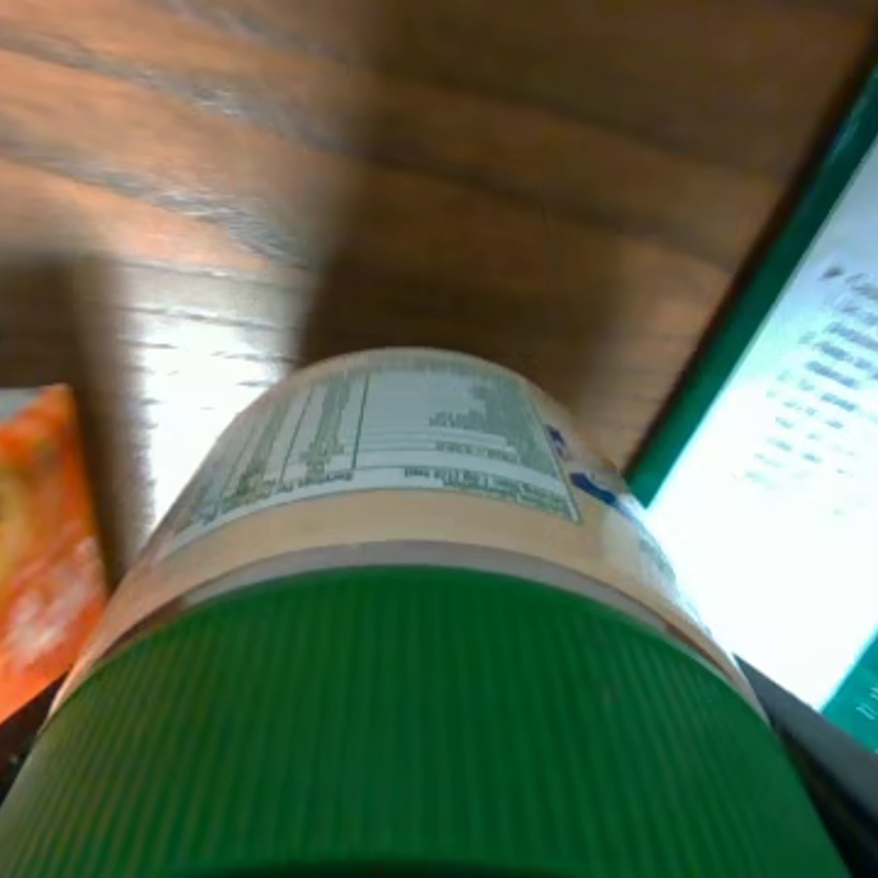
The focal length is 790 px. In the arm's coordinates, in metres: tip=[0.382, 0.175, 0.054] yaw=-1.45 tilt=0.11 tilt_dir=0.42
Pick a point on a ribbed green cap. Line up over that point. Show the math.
Ribbed green cap: at (393, 720)
Spot straight below the gripper: (388, 523)
Offset right in the image ≈ 0.002 m
Offset up in the image ≈ 0.028 m (as if seen from straight overhead; perspective puts the point's pixel below the landing spot)
Image right, in the arm's axes = (cos(yaw), sin(yaw)) = (cos(-1.45), sin(-1.45)) = (0.121, -0.993)
Image up, in the arm's axes = (-sin(yaw), cos(yaw)) = (0.993, 0.121)
Move = offset right × image right + offset up × image up = 0.002 × (0.121, -0.993) + 0.028 × (0.993, 0.121) = (0.028, 0.001) m
New position = tip + move = (0.382, 0.175) + (0.028, 0.001) = (0.410, 0.176) m
Distance to move = √(0.028² + 0.001²) = 0.028 m
Lined up to begin with (within 0.02 m)? 0.028 ≥ 0.02, so no
